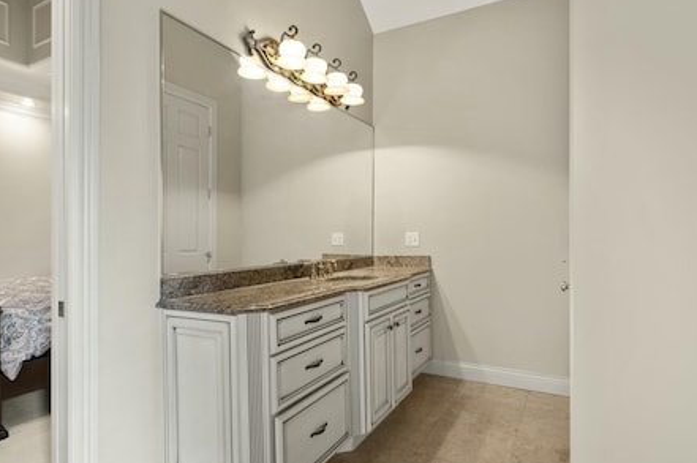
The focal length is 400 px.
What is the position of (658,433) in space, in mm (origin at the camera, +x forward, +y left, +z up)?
(1133, -861, -560)

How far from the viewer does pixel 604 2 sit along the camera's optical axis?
1.23m

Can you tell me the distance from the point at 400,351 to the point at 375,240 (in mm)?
1106

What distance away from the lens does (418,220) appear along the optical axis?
3.26 meters

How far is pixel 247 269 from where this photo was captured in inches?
86.6

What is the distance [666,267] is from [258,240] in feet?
6.05

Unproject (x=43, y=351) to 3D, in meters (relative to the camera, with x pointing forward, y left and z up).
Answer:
(2.61, 1.95, -0.76)

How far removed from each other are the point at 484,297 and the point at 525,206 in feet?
2.45

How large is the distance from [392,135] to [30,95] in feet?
11.6

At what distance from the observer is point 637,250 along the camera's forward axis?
3.83ft

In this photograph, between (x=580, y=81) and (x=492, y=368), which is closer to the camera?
(x=580, y=81)

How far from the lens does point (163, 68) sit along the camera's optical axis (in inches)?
66.6

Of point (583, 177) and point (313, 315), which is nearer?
point (583, 177)

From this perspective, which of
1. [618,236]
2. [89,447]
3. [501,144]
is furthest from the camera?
[501,144]

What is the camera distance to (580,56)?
4.50ft

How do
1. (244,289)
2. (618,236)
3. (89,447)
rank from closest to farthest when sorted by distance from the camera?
1. (618,236)
2. (89,447)
3. (244,289)

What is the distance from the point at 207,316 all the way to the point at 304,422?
609mm

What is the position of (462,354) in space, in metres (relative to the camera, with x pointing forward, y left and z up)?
(3.15, -0.88, -0.95)

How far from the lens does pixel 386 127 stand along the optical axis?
3.36 metres

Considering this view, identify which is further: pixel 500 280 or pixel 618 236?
pixel 500 280

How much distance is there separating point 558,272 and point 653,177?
1.85 m

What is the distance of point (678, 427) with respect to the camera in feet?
3.60

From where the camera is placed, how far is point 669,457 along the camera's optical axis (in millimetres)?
1117
